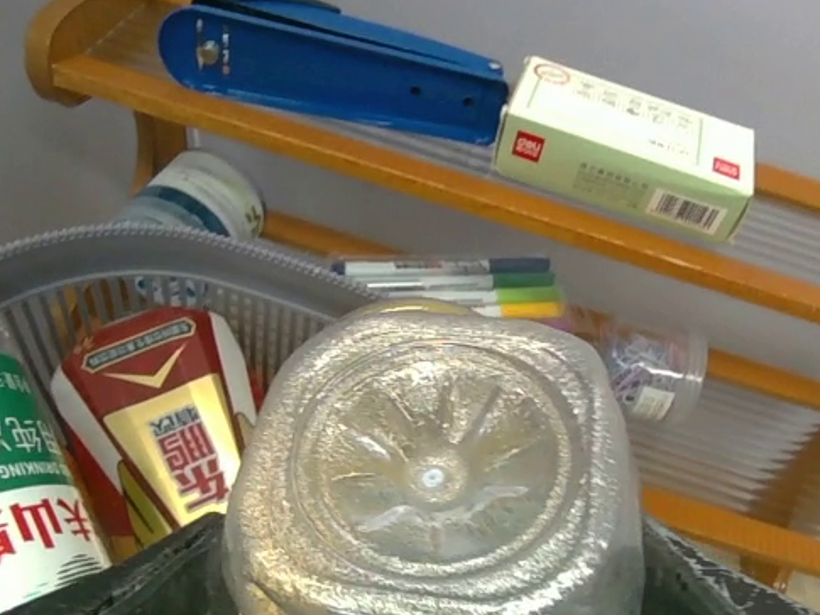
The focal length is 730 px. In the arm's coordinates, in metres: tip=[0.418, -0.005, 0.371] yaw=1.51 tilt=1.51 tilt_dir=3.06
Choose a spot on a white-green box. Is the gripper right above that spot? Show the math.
White-green box: pixel (604, 144)
Where the gripper would land: (427, 523)
Gap right in the picture ≈ 0.075 m
Gap up in the picture ≈ 0.204 m
Picture right, in the arm's axes = (cos(yaw), sin(yaw)) = (cos(1.51), sin(1.51)) = (0.061, 0.998)
Picture up, in the arm's axes = (-sin(yaw), cos(yaw)) = (-0.998, 0.061)
Move = gap right × picture right + gap up × picture up = 0.075 × (0.061, 0.998) + 0.204 × (-0.998, 0.061) = (-0.199, 0.087) m
New position = tip + move = (0.418, -0.005) + (-0.199, 0.087) = (0.219, 0.082) m
Length of the move = √((-0.199)² + 0.087²) = 0.217 m
Lined up (within 0.02 m)? 0.217 ≥ 0.02, so no
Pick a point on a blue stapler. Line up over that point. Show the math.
Blue stapler: pixel (271, 51)
Where the gripper would land: (427, 523)
Gap right in the picture ≈ -0.070 m
Gap up in the picture ≈ 0.252 m
Picture right, in the arm's axes = (cos(yaw), sin(yaw)) = (cos(1.51), sin(1.51)) = (0.061, 0.998)
Picture up, in the arm's axes = (-sin(yaw), cos(yaw)) = (-0.998, 0.061)
Move = gap right × picture right + gap up × picture up = -0.070 × (0.061, 0.998) + 0.252 × (-0.998, 0.061) = (-0.256, -0.054) m
New position = tip + move = (0.418, -0.005) + (-0.256, -0.054) = (0.162, -0.059) m
Length of the move = √((-0.256)² + (-0.054)²) = 0.262 m
Lined up already (within 0.02 m)? 0.262 ≥ 0.02, so no
